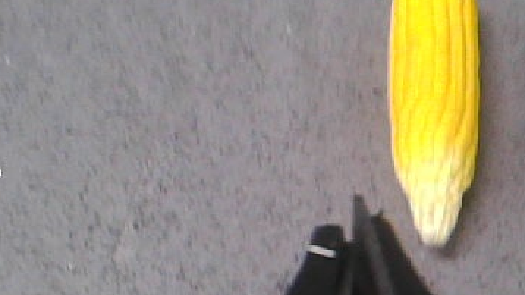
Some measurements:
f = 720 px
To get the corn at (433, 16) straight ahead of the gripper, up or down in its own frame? Down
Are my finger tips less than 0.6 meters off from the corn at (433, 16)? Yep
